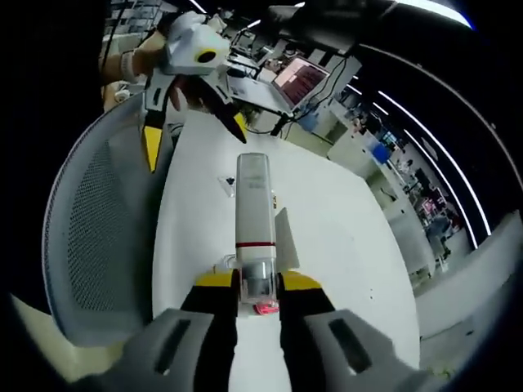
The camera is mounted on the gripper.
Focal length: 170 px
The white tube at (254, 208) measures 0.028 m across.
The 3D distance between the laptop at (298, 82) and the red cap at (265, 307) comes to 0.761 m.
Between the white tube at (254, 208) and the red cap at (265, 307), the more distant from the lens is the red cap.
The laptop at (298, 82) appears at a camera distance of 0.598 m.
